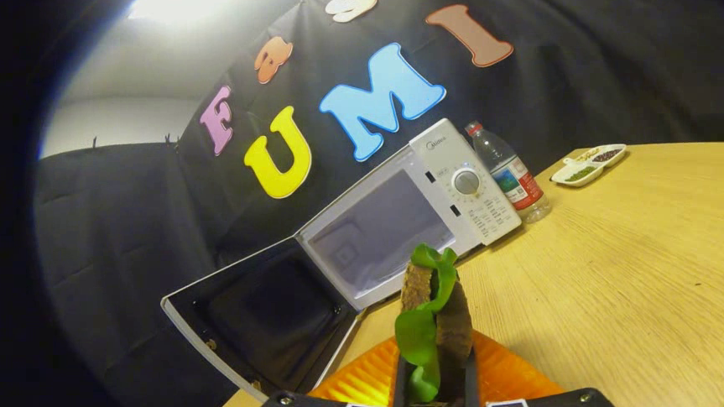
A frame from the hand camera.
Input: How far does pixel 304,292 sit from pixel 463,257? Use millimetres. No need to be exact. Format: JSON
Output: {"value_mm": 302}
Input: For my depth test, please say which of pixel 304,292 and pixel 423,112 is the farther object. Format: JSON
Output: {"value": "pixel 423,112"}
Input: how far between pixel 389,200 and pixel 326,330
Use millimetres. No need to be exact. Format: JSON
Output: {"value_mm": 288}
Input: closest to cam between pixel 389,200 and pixel 274,297? Format: JSON
Output: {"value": "pixel 274,297"}
Input: In this picture, how far from the camera is pixel 607,86? Use millimetres. No need to be exact. Format: JSON
Output: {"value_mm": 471}
Input: So is pixel 463,257 further from the camera than 200 millimetres, would you say? Format: JSON
Output: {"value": true}
Input: What depth does the camera see pixel 326,330 at? Use millimetres. No need to be exact. Format: JSON
Output: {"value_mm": 430}
